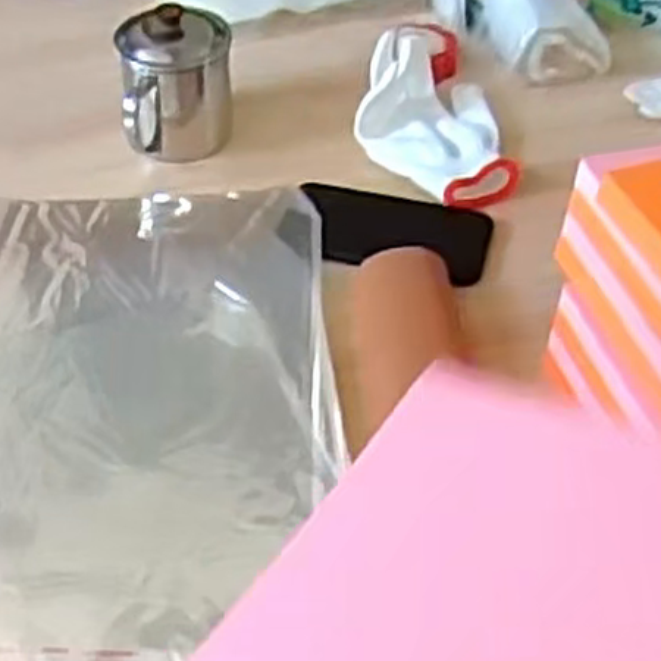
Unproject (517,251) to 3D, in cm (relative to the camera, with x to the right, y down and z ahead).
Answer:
(13.1, -5.5, 76.8)

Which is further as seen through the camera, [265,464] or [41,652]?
[265,464]

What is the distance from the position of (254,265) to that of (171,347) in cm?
9.1

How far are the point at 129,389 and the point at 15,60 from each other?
0.40m

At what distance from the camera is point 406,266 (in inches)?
28.60

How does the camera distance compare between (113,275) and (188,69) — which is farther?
(188,69)

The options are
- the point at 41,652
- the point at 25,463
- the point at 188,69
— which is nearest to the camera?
the point at 41,652

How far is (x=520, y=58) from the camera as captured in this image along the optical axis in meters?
0.90

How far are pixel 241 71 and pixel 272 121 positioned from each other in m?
0.15

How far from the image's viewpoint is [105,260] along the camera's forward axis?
0.73 m

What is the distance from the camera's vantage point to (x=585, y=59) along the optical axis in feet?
2.96

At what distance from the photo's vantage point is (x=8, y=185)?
0.83 metres

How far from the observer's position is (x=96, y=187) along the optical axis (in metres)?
0.85

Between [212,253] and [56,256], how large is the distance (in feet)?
0.36

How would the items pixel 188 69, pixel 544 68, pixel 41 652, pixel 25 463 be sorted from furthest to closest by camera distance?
1. pixel 544 68
2. pixel 188 69
3. pixel 25 463
4. pixel 41 652

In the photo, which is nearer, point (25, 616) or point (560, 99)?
point (25, 616)

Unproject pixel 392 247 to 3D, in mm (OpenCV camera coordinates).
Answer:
(42, -57, 739)

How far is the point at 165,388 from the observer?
0.67m

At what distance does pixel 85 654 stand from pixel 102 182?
0.43m

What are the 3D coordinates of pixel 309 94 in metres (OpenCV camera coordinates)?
(-0.018, -0.190, 0.863)

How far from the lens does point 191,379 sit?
2.205 ft

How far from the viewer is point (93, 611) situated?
1.847 feet
